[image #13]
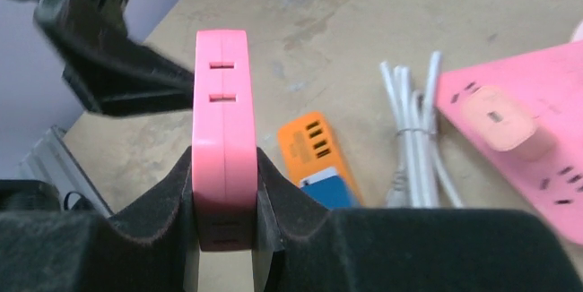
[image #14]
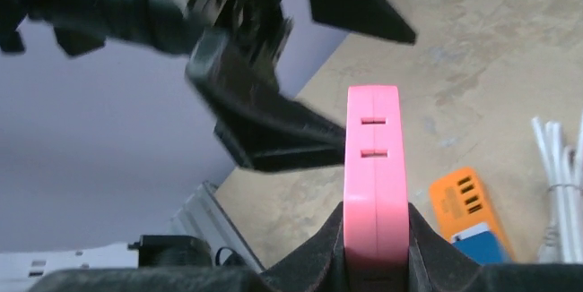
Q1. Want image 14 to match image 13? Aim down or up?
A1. Down

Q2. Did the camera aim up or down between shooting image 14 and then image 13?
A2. Down

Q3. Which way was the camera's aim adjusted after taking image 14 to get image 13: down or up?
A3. Down

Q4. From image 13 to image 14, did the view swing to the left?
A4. Yes

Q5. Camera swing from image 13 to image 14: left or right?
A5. Left

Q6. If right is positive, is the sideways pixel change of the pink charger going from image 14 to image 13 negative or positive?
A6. Negative

